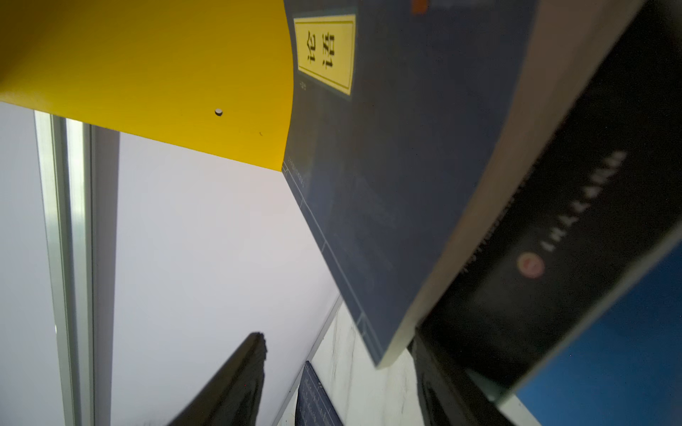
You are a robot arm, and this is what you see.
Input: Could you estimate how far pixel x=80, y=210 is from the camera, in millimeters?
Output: 236 mm
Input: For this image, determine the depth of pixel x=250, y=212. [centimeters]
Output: 34.0 cm
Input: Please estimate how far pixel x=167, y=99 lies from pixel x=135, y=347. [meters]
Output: 0.389 m
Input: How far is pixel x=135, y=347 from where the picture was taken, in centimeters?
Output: 37.8 cm
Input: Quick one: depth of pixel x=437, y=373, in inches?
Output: 2.8 in
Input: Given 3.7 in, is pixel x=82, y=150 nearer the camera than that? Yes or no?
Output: no
